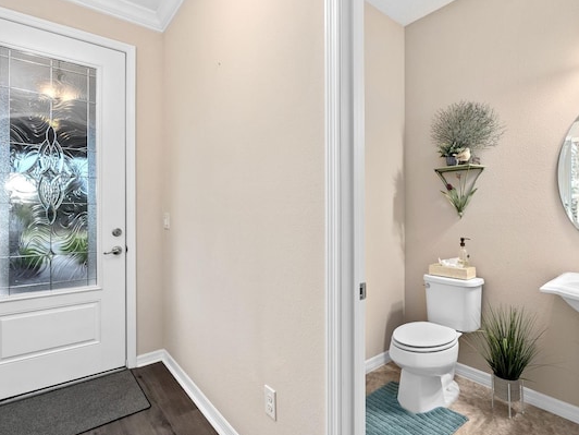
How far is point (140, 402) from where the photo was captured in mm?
2085

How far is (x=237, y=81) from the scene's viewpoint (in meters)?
1.66

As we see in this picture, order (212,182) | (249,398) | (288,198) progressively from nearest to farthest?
(288,198)
(249,398)
(212,182)

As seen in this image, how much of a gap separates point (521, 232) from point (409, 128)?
1.11 m

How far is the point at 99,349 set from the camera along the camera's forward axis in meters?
2.44

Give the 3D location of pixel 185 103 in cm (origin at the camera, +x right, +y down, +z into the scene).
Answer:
(-67, -74, 225)

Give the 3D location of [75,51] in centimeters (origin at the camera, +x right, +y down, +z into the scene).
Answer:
(-142, -110, 233)

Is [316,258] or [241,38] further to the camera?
[241,38]

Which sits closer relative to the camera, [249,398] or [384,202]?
[249,398]

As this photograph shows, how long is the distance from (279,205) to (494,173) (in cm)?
159

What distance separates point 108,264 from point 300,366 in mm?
1779

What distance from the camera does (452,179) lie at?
2.39 m

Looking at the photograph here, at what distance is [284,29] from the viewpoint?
52.7 inches

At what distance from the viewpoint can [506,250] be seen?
2133 mm

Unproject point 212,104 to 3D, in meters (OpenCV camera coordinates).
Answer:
(-0.42, -0.62, 1.89)

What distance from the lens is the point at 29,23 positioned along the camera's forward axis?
217cm

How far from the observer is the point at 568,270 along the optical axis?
1.85m

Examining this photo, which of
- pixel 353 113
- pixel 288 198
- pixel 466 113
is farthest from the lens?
pixel 466 113

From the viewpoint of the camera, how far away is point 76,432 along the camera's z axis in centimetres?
183

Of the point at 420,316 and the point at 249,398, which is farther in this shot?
the point at 420,316

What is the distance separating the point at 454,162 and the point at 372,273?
942mm

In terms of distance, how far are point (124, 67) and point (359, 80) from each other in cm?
207

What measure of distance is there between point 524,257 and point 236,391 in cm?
182
